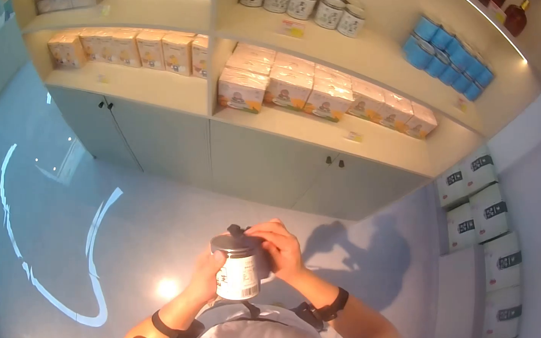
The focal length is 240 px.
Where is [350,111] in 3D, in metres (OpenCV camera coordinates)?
(0.355, -0.255, 0.974)

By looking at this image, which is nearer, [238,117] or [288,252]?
[288,252]

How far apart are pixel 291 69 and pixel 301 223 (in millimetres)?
1195

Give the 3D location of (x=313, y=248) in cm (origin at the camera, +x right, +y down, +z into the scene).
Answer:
(30.1, 56.9, 158.9)

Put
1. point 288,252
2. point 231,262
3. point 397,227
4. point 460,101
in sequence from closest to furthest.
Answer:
1. point 231,262
2. point 288,252
3. point 460,101
4. point 397,227

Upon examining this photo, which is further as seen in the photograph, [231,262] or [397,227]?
[397,227]

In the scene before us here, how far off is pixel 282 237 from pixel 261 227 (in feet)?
0.13

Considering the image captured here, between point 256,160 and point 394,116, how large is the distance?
5.329 ft

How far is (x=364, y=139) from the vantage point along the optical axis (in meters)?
0.95

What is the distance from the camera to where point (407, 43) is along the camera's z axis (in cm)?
70.6

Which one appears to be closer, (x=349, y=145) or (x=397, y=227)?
(x=349, y=145)

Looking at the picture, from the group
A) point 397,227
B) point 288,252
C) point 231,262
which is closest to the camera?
point 231,262

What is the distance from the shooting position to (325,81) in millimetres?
855

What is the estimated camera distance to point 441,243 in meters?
1.66

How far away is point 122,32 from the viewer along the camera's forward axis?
0.71m

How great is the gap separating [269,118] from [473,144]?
103.9 centimetres

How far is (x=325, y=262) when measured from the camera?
1.50 meters

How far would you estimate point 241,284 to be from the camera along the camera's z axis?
0.35 m

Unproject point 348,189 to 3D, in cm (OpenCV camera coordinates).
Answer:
(80.8, 22.3, 233.7)

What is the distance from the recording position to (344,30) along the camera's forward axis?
2.148 ft

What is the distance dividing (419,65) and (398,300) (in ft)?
5.49

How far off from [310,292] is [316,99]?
69.9 centimetres

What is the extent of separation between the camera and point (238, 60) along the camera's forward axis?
81.1 centimetres
